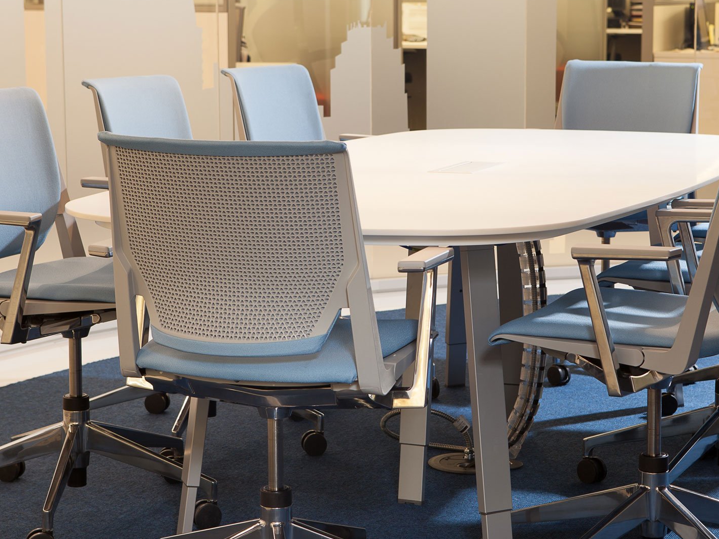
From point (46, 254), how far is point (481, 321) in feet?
9.37

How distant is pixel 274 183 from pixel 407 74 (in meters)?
4.01

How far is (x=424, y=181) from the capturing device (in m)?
3.14

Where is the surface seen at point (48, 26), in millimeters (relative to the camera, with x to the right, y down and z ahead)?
(-1298, -1016, 4802)

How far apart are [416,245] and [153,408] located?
1.78 m

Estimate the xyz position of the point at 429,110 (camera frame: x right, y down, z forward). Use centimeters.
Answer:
(37, -85, 602)

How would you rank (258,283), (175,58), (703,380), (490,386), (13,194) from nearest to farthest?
(258,283)
(490,386)
(13,194)
(703,380)
(175,58)

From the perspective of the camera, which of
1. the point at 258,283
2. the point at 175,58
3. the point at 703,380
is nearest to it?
the point at 258,283

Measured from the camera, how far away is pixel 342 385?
7.35ft

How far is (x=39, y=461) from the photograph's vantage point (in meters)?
3.53

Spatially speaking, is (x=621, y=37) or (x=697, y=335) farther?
(x=621, y=37)

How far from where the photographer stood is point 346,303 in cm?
218

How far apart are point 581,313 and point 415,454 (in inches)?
28.1

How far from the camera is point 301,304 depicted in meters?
2.17

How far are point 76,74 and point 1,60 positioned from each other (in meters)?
0.35

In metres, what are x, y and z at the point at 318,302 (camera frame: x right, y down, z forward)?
(-0.08, 0.06, 2.16)

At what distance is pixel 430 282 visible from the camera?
7.87 ft

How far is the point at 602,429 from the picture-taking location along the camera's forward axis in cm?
370

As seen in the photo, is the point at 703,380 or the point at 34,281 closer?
the point at 34,281

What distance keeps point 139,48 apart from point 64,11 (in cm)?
38

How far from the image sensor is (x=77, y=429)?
10.2ft

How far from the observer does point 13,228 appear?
11.0 feet

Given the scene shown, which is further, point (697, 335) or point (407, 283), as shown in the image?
point (407, 283)
